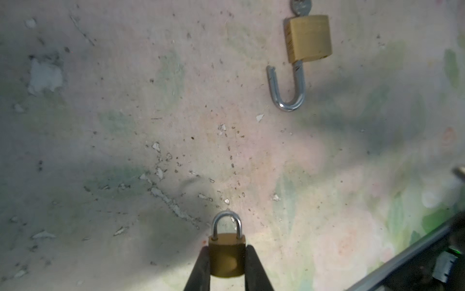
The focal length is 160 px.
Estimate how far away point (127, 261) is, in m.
0.106
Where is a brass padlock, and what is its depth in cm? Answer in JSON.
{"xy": [226, 245], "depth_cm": 8.7}
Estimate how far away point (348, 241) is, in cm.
16.7
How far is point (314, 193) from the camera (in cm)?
14.9
